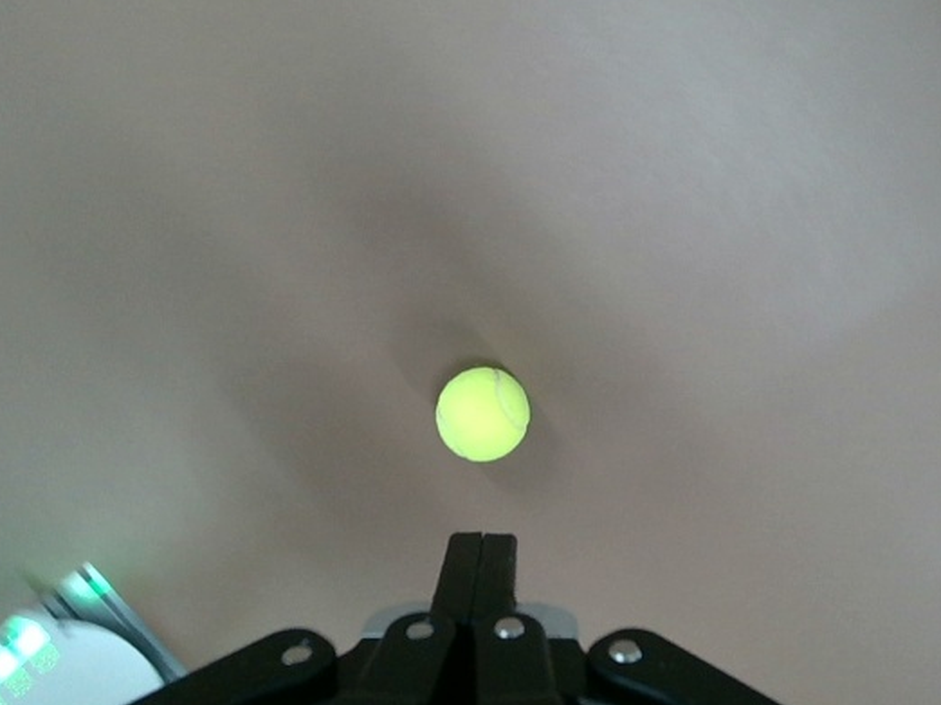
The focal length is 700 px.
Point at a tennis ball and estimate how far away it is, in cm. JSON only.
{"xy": [480, 410], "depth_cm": 47.5}
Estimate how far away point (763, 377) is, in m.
0.483
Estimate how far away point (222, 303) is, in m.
0.505
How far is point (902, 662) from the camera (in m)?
0.529
